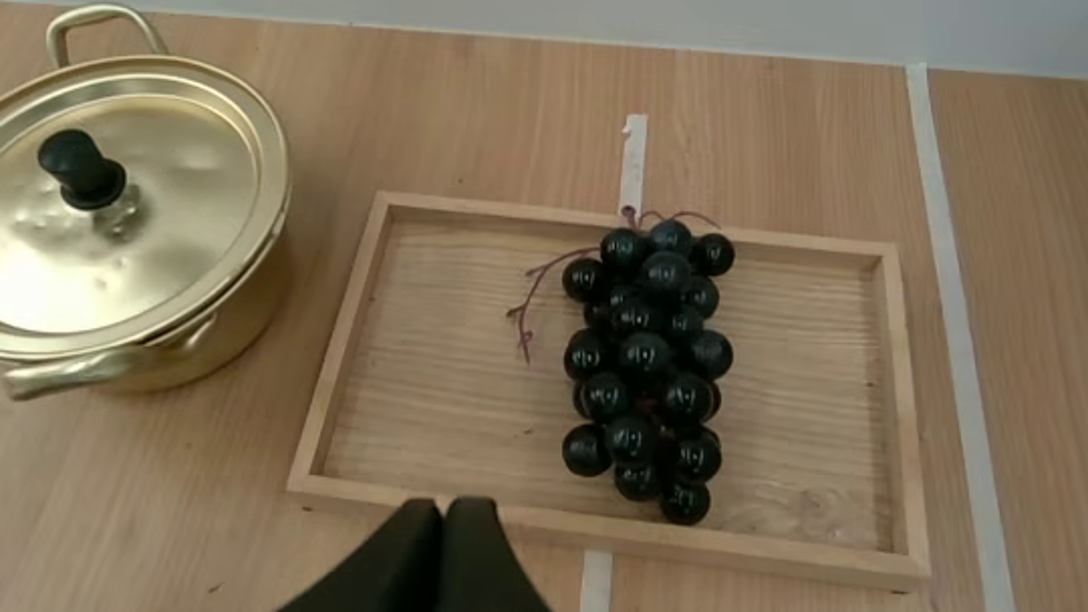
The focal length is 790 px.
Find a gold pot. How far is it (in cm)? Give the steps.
Pixel: (83, 238)
Edge pixels: (2, 363), (229, 75)
Apparent size = √((229 − 2)² + (363 − 75)²) = 367 px
Physical size ≈ 16.7 cm
Depth = focal length × physical size / apparent size = 790 × 16.7 / 367 = 35.9 cm
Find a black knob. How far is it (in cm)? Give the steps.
Pixel: (93, 182)
Edge pixels: (61, 190), (99, 151)
Apparent size = √((99 − 61)² + (190 − 151)²) = 54 px
Physical size ≈ 2.3 cm
Depth = focal length × physical size / apparent size = 790 × 2.3 / 54 = 33.6 cm
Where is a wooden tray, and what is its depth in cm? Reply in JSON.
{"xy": [430, 405], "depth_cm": 36.0}
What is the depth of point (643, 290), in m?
0.331
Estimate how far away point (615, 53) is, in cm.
48.1
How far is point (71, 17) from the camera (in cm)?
37.6
